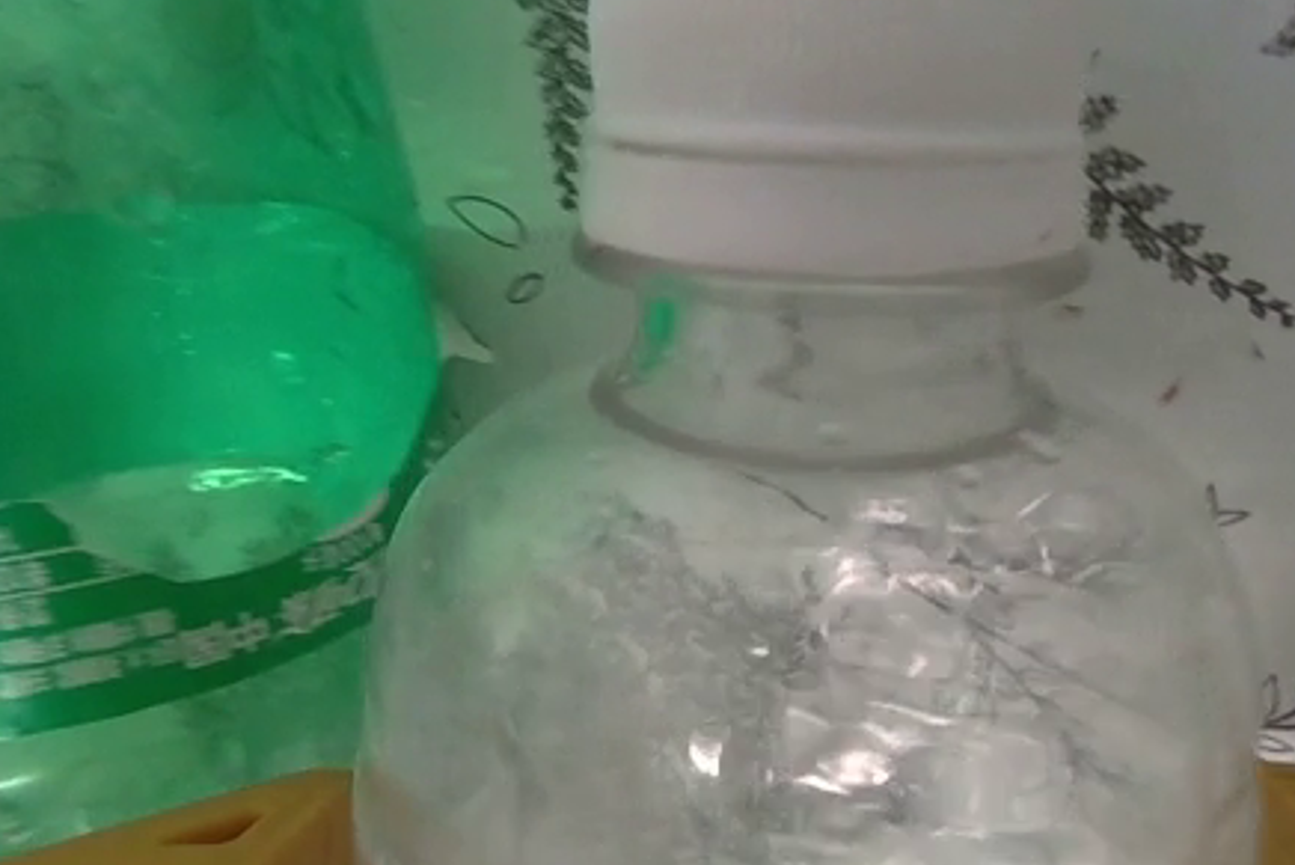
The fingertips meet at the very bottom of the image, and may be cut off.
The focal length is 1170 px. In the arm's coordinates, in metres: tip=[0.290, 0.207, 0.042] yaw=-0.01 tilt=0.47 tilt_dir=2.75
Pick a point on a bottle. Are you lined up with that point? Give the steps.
Bottle: at (809, 762)
Where the gripper would land: (803, 828)
Gap right in the picture ≈ 0.006 m
Gap up in the picture ≈ 0.015 m
Picture right, in the arm's axes = (cos(yaw), sin(yaw)) = (cos(-0.01), sin(-0.01)) = (1.000, -0.010)
Picture up, in the arm's axes = (-sin(yaw), cos(yaw)) = (0.010, 1.000)
Move = gap right × picture right + gap up × picture up = 0.006 × (1.000, -0.010) + 0.015 × (0.010, 1.000) = (0.006, 0.015) m
New position = tip + move = (0.290, 0.207) + (0.006, 0.015) = (0.296, 0.222) m
Distance to move = √(0.006² + 0.015²) = 0.016 m
Lined up (within 0.02 m)? 0.016 < 0.02, so yes
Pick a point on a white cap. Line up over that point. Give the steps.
White cap: at (842, 40)
Where the gripper would land: (803, 828)
Gap right in the picture ≈ 0.005 m
Gap up in the picture ≈ 0.060 m
Picture right, in the arm's axes = (cos(yaw), sin(yaw)) = (cos(-0.01), sin(-0.01)) = (1.000, -0.010)
Picture up, in the arm's axes = (-sin(yaw), cos(yaw)) = (0.010, 1.000)
Move = gap right × picture right + gap up × picture up = 0.005 × (1.000, -0.010) + 0.060 × (0.010, 1.000) = (0.006, 0.060) m
New position = tip + move = (0.290, 0.207) + (0.006, 0.060) = (0.296, 0.267) m
Distance to move = √(0.006² + 0.060²) = 0.060 m
Lined up before the move (within 0.02 m)? 0.060 ≥ 0.02, so no
